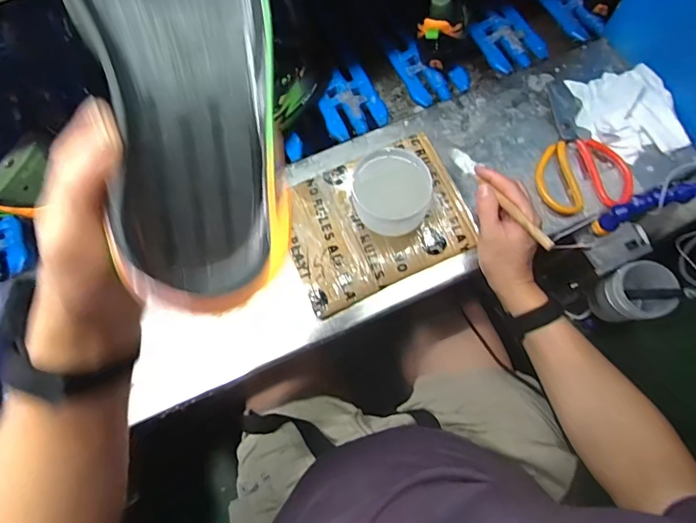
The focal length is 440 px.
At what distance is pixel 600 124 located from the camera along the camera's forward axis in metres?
0.595

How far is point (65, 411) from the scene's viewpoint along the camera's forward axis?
0.275 metres

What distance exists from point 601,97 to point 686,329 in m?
1.255

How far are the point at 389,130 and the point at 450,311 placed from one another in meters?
0.322

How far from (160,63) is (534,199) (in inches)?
20.30

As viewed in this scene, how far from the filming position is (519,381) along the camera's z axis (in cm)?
64.5

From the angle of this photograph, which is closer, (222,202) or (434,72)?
(222,202)

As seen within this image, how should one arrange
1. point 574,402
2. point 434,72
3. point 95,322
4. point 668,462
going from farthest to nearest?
point 434,72, point 574,402, point 668,462, point 95,322

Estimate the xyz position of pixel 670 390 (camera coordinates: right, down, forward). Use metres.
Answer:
(1.159, 0.454, 1.604)

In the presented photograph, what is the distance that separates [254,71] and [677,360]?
6.047 feet

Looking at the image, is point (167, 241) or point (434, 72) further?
point (434, 72)

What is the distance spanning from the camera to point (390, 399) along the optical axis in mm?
1135

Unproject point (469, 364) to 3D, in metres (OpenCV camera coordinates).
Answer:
(0.191, 0.157, 0.700)

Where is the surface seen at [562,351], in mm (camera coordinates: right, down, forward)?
(228, 93, 472)

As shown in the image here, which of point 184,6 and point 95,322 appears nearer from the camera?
point 184,6

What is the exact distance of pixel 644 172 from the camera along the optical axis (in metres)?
0.589

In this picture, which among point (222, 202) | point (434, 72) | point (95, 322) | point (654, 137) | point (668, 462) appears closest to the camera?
point (222, 202)

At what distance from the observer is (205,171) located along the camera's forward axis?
228 mm

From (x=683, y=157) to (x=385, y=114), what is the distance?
0.426m

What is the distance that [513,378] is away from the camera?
653 mm

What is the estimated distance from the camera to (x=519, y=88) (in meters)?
0.639

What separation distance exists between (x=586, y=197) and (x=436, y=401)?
0.376 metres

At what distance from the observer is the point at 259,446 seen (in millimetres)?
656
